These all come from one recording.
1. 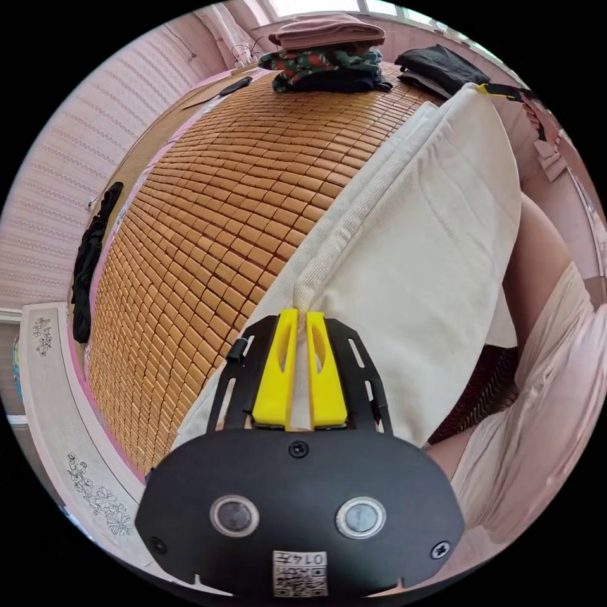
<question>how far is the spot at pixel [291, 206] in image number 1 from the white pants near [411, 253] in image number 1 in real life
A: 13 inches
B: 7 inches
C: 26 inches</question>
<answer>B: 7 inches</answer>
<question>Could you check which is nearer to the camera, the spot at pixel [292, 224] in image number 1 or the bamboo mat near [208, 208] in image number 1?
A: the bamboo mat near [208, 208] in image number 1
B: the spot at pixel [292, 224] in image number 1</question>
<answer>B: the spot at pixel [292, 224] in image number 1</answer>
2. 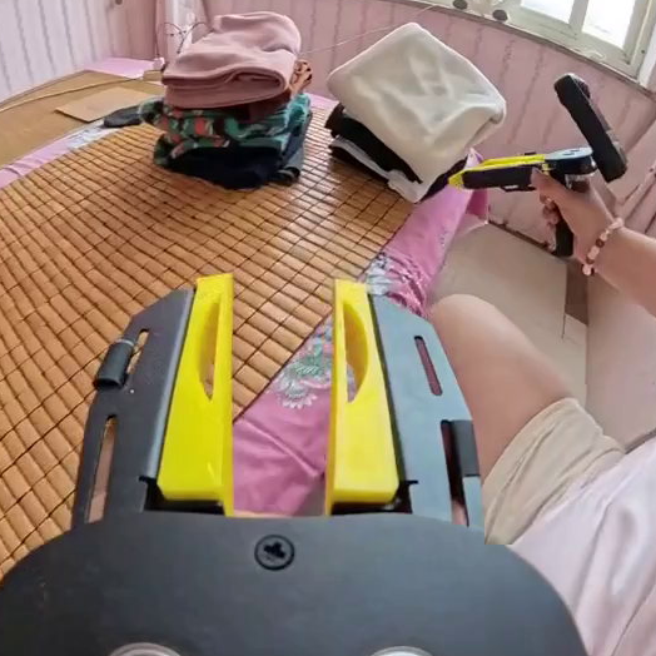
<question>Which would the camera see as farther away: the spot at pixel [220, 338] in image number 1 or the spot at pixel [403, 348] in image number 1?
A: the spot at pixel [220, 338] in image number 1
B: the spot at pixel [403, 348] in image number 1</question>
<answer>A: the spot at pixel [220, 338] in image number 1</answer>
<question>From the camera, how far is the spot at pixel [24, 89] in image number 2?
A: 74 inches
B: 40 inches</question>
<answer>B: 40 inches</answer>
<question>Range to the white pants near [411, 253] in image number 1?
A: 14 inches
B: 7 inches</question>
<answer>B: 7 inches</answer>
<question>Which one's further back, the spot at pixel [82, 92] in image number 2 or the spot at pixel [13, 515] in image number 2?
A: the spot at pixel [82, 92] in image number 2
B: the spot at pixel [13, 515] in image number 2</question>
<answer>A: the spot at pixel [82, 92] in image number 2</answer>
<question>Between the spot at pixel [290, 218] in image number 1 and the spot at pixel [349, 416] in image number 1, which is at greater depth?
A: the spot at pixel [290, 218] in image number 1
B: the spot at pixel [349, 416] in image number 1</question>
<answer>A: the spot at pixel [290, 218] in image number 1</answer>
